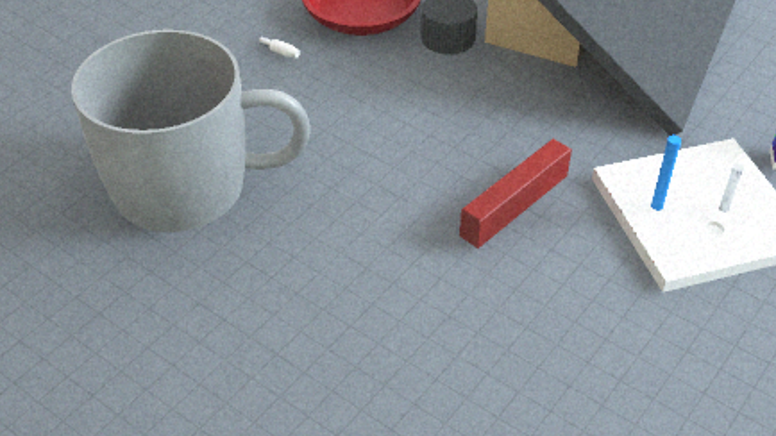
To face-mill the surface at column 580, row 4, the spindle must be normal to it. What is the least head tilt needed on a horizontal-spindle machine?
53 deg

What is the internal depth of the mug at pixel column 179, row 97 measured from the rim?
8.0 cm

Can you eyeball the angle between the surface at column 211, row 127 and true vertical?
0 deg

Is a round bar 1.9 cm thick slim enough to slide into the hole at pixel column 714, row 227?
No

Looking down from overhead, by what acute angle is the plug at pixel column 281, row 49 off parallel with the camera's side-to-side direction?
31 deg

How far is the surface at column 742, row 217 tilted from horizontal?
0 deg

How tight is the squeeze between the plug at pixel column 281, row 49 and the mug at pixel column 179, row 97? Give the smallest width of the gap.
10.0 cm

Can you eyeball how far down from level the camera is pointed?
46 deg

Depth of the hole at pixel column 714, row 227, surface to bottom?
0.4 cm

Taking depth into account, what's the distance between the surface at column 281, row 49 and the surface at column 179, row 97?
10.9 cm

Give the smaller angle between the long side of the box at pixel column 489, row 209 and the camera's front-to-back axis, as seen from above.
44 deg

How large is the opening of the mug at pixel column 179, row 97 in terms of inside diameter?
8.9 cm

